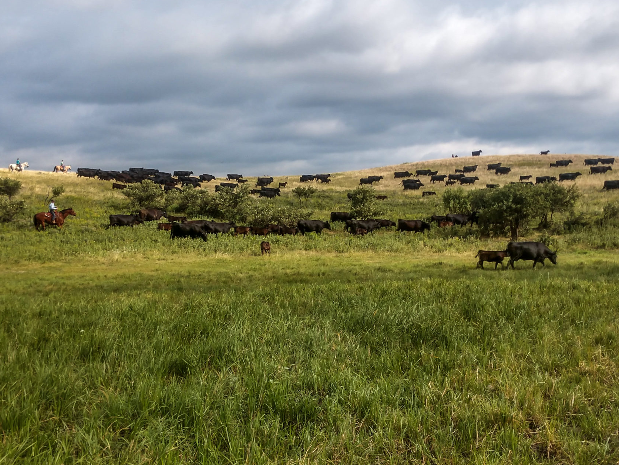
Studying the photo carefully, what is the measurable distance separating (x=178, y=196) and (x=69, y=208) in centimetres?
1409

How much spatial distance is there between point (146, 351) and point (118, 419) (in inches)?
76.1

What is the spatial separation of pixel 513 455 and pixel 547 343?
3.88m

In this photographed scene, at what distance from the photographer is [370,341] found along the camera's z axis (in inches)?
313

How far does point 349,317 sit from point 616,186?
66.7 metres

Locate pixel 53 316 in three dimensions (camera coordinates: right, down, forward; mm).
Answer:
(-5144, 1693, 9326)

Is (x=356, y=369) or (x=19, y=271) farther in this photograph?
(x=19, y=271)

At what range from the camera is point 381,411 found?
5.34m

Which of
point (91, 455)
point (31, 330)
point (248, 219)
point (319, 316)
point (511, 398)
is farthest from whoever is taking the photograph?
point (248, 219)

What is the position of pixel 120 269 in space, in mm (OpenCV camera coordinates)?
(-10056, 1978, 24755)

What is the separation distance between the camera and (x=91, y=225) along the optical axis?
39328mm

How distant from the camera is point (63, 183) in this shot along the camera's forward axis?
68.4 metres

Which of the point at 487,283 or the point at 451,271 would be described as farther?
the point at 451,271

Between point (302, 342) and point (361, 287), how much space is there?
645cm

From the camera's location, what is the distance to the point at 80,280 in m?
21.0

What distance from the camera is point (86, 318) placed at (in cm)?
889

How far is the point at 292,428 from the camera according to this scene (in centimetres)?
504

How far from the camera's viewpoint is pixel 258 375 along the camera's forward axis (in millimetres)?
5986

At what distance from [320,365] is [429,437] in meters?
1.87

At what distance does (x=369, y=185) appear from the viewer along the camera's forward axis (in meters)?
78.0

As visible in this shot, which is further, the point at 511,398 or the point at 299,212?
the point at 299,212

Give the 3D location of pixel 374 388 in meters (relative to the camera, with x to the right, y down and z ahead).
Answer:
(0.82, 1.96, 5.86)

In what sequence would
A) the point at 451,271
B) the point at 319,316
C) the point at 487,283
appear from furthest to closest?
the point at 451,271, the point at 487,283, the point at 319,316
